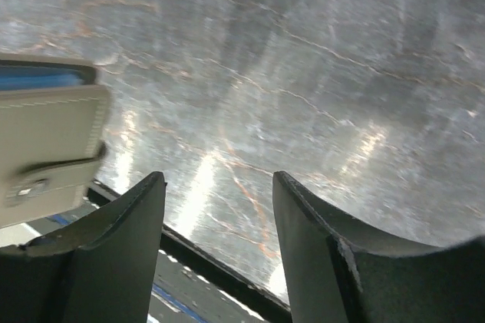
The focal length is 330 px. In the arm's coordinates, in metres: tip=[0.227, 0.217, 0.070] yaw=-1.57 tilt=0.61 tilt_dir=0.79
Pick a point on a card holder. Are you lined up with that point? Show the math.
Card holder: pixel (2, 113)
Where the gripper would land if lowered vertically: (267, 126)
Offset right in the image ≈ -0.044 m
Offset up in the image ≈ 0.044 m
Image right, in the arm's axes = (cos(yaw), sin(yaw)) = (cos(-1.57), sin(-1.57)) = (0.001, -1.000)
Image up, in the arm's axes = (-sin(yaw), cos(yaw)) = (1.000, 0.001)
Move = offset right × image right + offset up × image up = -0.044 × (0.001, -1.000) + 0.044 × (1.000, 0.001) = (0.044, 0.044) m
Goal = tip + move = (0.227, 0.217) + (0.044, 0.044) = (0.271, 0.261) m
Length of the move = √(0.044² + 0.044²) = 0.062 m
Lined up (within 0.02 m)? 0.062 ≥ 0.02, so no
